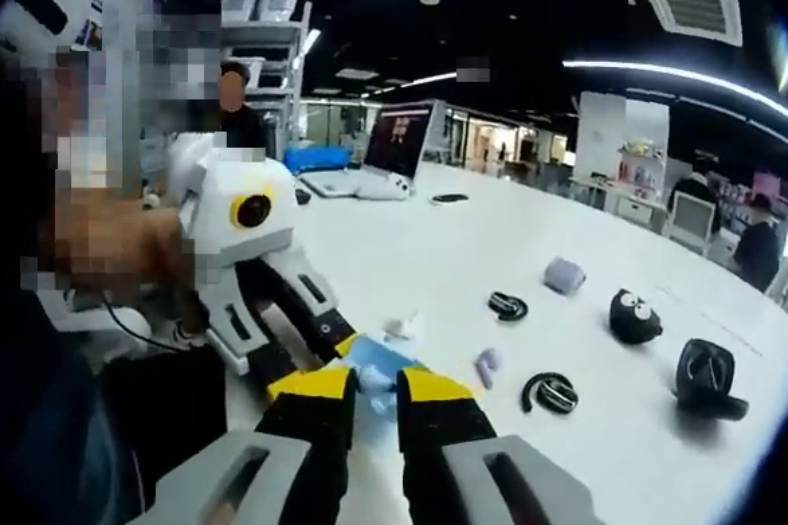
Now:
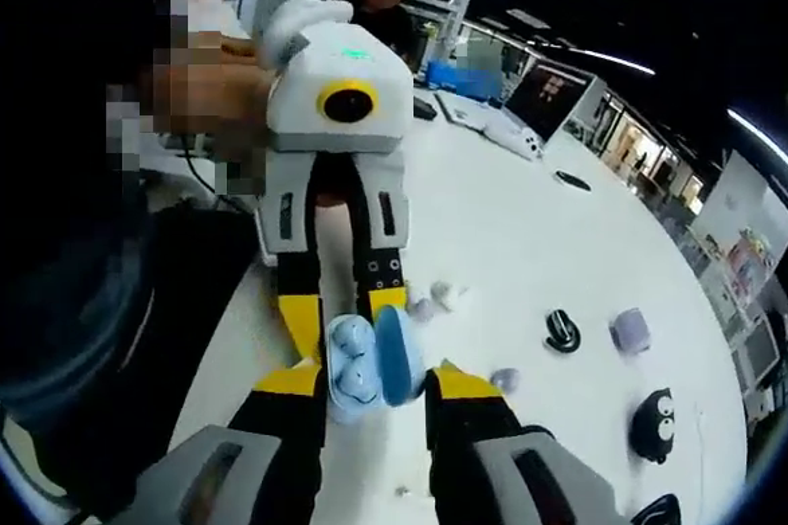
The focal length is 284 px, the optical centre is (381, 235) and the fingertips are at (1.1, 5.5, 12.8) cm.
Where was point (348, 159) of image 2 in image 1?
[260, 261]
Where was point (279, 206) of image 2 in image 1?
[227, 317]
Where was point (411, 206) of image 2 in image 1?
[326, 277]
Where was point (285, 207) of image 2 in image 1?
[232, 316]
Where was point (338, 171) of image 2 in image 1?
[257, 274]
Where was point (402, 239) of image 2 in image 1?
[334, 301]
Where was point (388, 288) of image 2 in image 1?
[346, 337]
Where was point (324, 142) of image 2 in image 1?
[244, 250]
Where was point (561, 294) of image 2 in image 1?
[488, 282]
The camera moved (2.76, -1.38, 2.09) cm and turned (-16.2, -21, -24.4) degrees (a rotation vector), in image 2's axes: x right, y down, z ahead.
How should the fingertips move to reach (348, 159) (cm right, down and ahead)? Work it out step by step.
In image 1: (260, 261)
Lens distortion: too large to triangulate
Depth ≈ 16.6 cm
Right of the camera ≈ -2.0 cm
Down from the camera ≈ -4.6 cm
From the fingertips = (right, down, depth) − fingertips = (-2.0, -4.6, 16.6) − (1.1, 5.5, 12.8) = (-3.1, -10.1, 3.8) cm
Is that point where the fingertips would close? no
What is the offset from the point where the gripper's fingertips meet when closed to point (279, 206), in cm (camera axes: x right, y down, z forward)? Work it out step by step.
In image 1: (227, 317)
Lens distortion: too large to triangulate
Depth ≈ 14.3 cm
Right of the camera ≈ -5.4 cm
Down from the camera ≈ -1.5 cm
From the fingertips = (right, down, depth) − fingertips = (-5.4, -1.5, 14.3) − (1.1, 5.5, 12.8) = (-6.5, -7.0, 1.5) cm
Is that point where the fingertips would close? no
